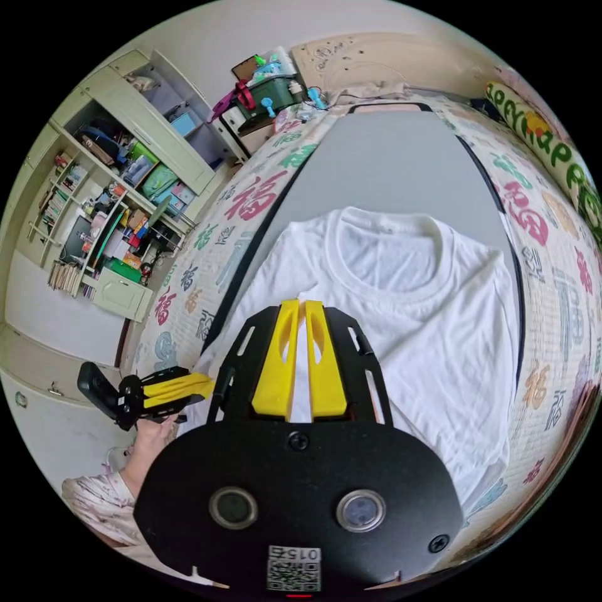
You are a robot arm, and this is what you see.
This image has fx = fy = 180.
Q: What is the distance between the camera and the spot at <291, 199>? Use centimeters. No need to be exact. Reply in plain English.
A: Seen from the camera, the spot at <291, 199> lies at a depth of 40cm.
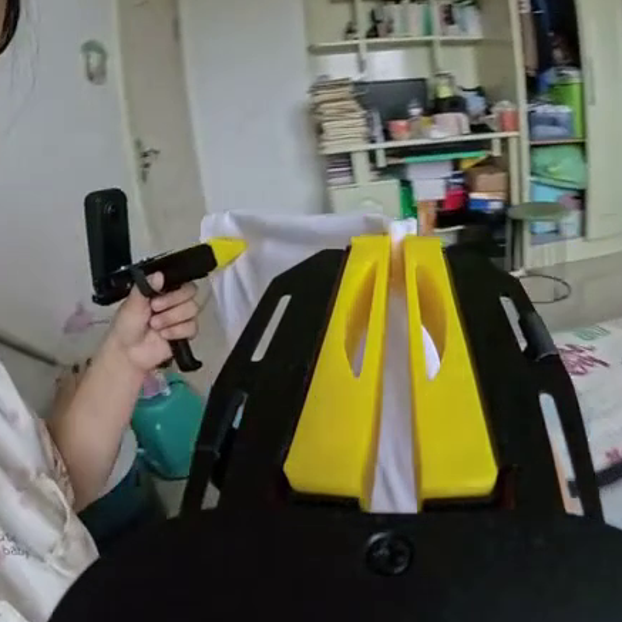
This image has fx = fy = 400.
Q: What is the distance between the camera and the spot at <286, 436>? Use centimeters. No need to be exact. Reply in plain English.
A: Seen from the camera, the spot at <286, 436> lies at a depth of 7cm.
